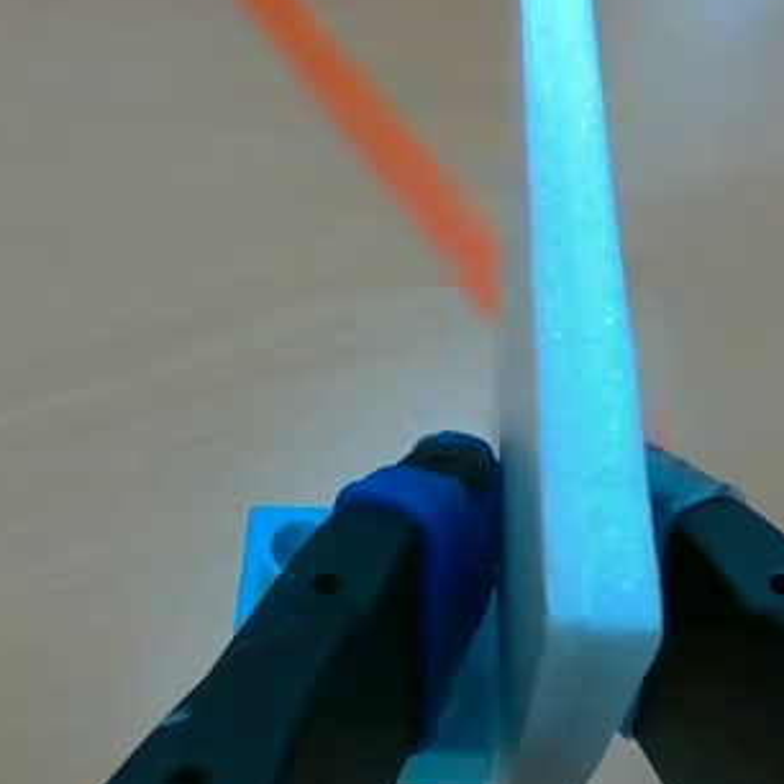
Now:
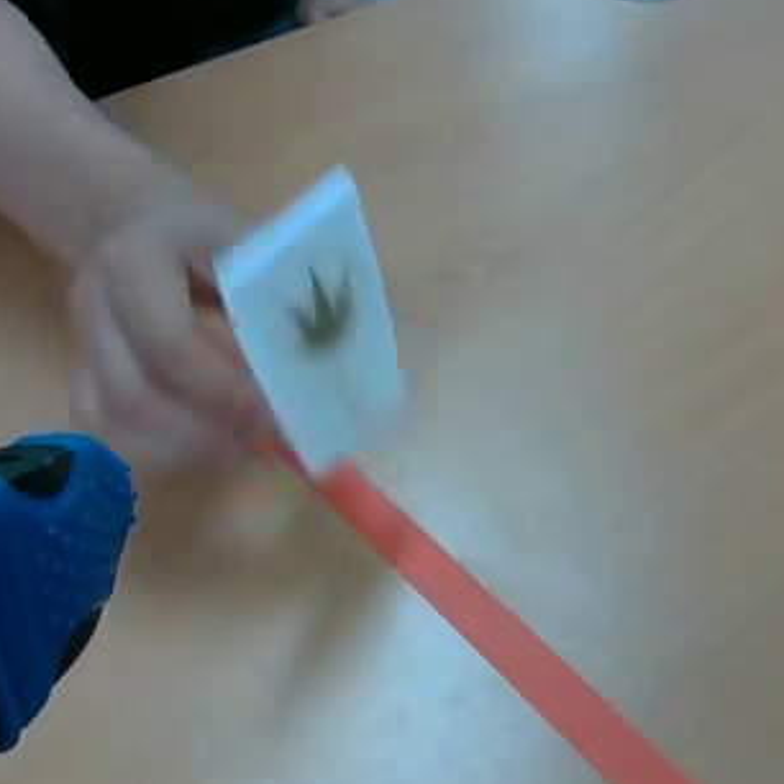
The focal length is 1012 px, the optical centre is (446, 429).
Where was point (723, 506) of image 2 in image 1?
out of view
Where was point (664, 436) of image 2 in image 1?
out of view
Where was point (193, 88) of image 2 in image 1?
out of view
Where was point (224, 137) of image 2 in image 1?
out of view
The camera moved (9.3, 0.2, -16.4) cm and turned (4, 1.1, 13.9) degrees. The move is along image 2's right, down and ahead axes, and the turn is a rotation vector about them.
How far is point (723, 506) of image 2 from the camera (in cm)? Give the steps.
Same point in image 1: out of view, so can't triangulate
Depth ≈ 39.4 cm
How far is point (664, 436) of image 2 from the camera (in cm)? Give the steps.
Same point in image 1: out of view, so can't triangulate
Depth ≈ 42.1 cm
